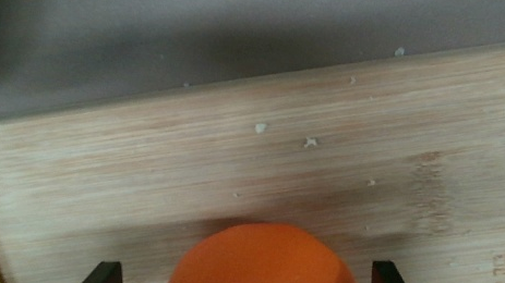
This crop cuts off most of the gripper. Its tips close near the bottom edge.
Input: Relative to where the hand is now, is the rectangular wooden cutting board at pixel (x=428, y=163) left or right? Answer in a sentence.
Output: Measured against the claw, the rectangular wooden cutting board at pixel (x=428, y=163) lies right.
